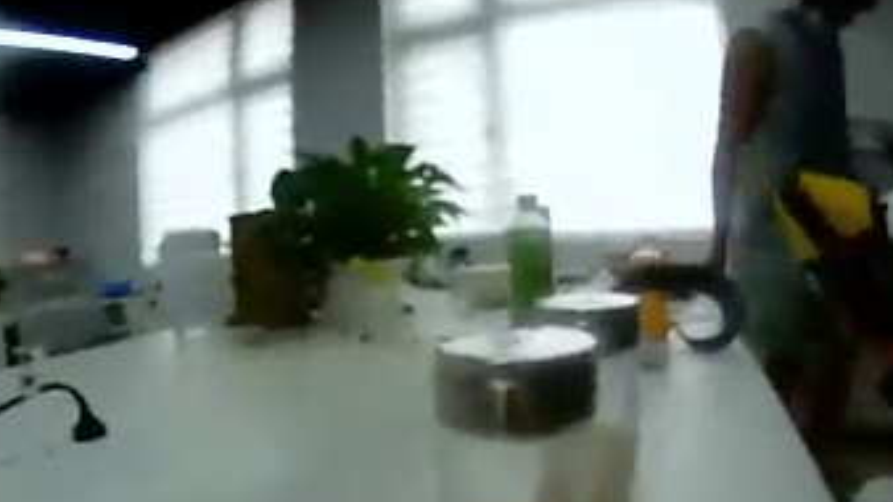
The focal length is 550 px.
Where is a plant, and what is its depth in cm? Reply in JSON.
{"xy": [373, 204], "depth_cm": 97.8}
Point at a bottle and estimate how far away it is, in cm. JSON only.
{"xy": [532, 225], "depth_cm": 71.7}
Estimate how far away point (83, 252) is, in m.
4.375
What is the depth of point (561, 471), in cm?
16.3
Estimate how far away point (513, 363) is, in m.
0.159
